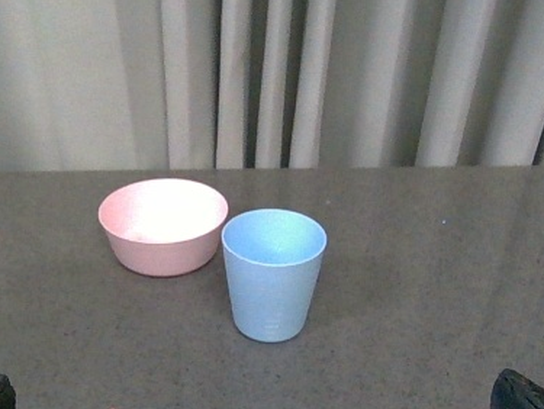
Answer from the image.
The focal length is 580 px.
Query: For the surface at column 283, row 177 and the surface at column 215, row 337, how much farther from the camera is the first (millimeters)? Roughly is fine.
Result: Something like 261 mm.
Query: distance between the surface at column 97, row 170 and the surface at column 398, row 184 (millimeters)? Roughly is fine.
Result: That's roughly 364 mm.
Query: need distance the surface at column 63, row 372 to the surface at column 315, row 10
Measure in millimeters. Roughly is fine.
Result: They're about 439 mm apart.
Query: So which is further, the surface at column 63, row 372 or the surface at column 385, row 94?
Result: Looks like the surface at column 385, row 94.
